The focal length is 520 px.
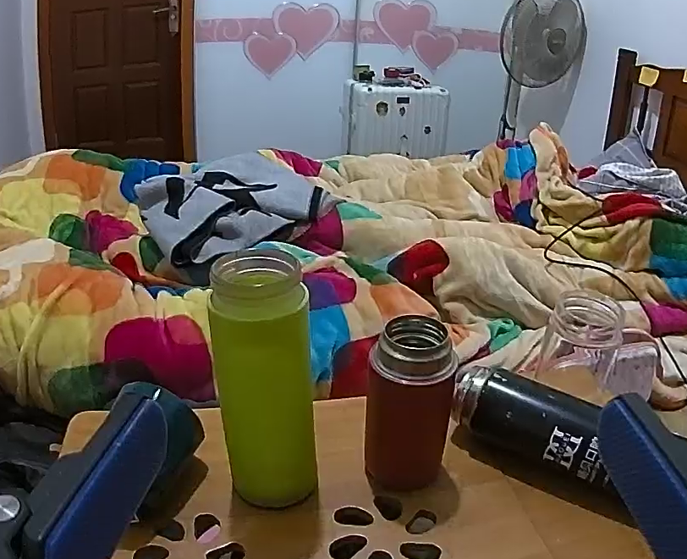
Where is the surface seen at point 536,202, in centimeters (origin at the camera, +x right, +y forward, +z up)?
(40.3, 103.0, 15.9)

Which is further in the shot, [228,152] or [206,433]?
[228,152]

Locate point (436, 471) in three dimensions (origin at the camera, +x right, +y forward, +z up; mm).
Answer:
(70, 381, -149)

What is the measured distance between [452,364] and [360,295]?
0.377 metres

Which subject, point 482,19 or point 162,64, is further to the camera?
point 162,64

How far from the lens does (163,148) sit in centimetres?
271.2

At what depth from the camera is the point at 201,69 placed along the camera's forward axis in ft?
6.778

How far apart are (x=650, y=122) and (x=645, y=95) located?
0.099 m

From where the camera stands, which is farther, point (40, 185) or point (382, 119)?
point (382, 119)

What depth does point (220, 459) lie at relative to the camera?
1.316 ft

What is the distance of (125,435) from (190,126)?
225.4cm

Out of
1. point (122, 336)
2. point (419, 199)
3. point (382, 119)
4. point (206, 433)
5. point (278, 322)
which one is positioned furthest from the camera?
point (382, 119)

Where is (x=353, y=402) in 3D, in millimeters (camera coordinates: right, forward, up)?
(8, 476, -114)

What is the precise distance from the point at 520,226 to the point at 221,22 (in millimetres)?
1642

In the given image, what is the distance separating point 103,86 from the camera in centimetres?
249.3

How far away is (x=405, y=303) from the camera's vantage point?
728mm

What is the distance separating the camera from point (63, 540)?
7.3cm

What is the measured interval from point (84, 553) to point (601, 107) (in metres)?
2.118

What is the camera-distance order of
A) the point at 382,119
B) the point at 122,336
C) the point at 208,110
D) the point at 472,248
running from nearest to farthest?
the point at 122,336 < the point at 472,248 < the point at 382,119 < the point at 208,110

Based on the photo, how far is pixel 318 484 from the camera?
38.4cm

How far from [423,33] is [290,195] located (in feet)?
5.246

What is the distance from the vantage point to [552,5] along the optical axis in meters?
1.667

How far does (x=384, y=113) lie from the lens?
72.48 inches
